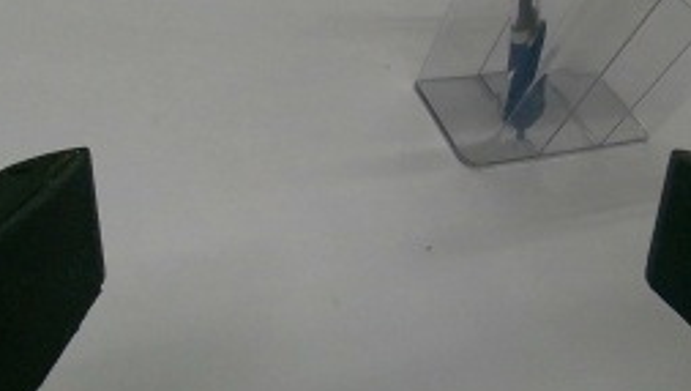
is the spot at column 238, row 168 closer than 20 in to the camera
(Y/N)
Y.
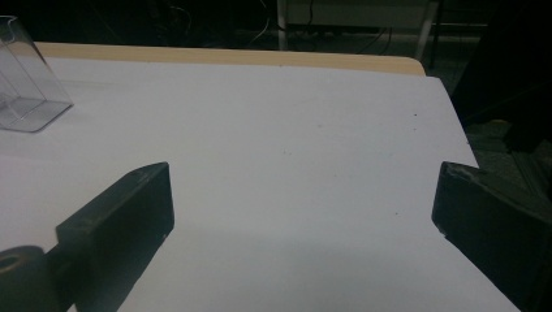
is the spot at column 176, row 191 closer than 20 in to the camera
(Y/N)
Y.
